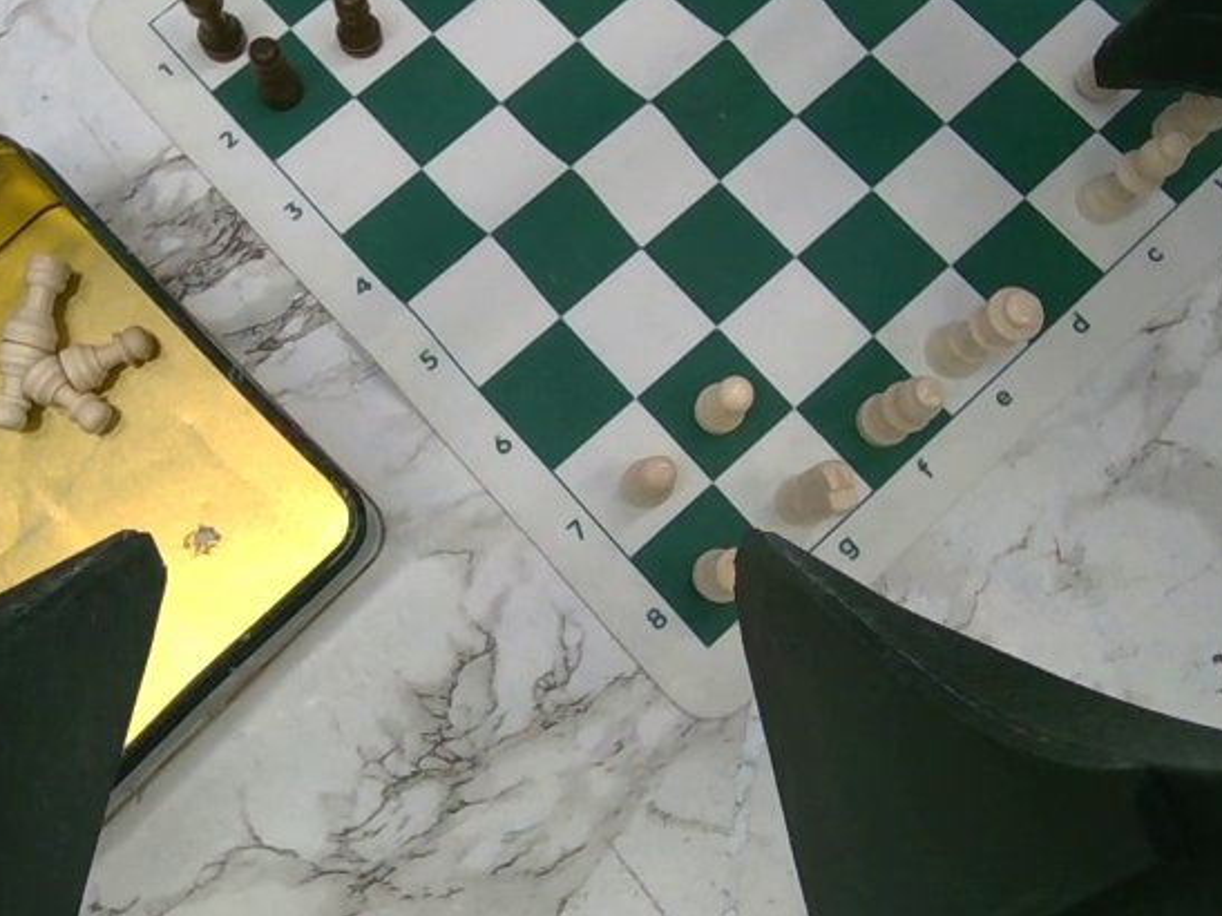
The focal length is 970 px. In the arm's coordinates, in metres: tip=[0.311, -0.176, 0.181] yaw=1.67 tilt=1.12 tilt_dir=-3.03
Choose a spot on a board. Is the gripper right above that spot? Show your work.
Board: pixel (702, 148)
Going straight down, the gripper lands at: (482, 614)
Error right in the image ≈ 0.078 m
Error up in the image ≈ 0.158 m
Image right, in the arm's axes = (cos(yaw), sin(yaw)) = (cos(1.67), sin(1.67)) = (-0.099, 0.995)
Image up, in the arm's axes = (-sin(yaw), cos(yaw)) = (-0.995, -0.099)
Move = error right × image right + error up × image up = 0.078 × (-0.099, 0.995) + 0.158 × (-0.995, -0.099) = (-0.165, 0.062) m
Target = tip + move = (0.311, -0.176) + (-0.165, 0.062) = (0.146, -0.114) m
Distance to move = √((-0.165)² + 0.062²) = 0.176 m
Lined up (within 0.02 m)? 0.176 ≥ 0.02, so no
